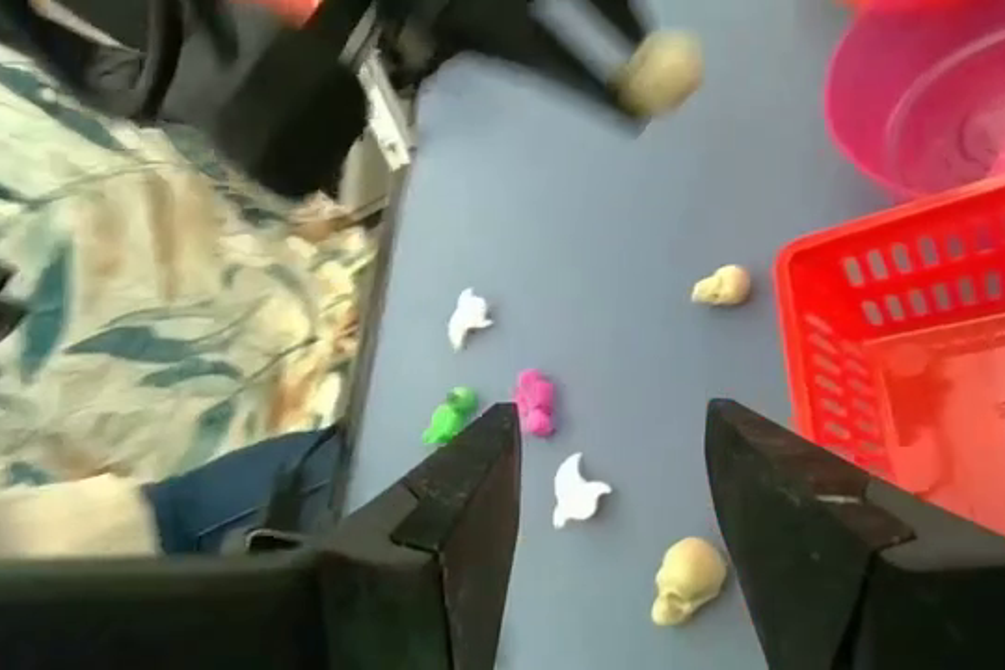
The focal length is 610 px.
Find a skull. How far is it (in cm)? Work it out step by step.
Pixel: (691, 576)
Edges: (685, 620), (695, 539)
Size in pixels = √((695 - 685)² + (620 - 539)²) = 82 px
Real size ≈ 3.0 cm
Distance from the camera = focal length × real size / size in pixels = 610 × 3.0 / 82 = 22.3 cm
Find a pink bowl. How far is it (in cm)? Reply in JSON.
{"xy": [963, 86], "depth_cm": 23.4}
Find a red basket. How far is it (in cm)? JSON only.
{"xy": [968, 298], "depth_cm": 19.3}
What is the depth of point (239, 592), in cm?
3.4
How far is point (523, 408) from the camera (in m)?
0.296
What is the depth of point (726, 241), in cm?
27.6
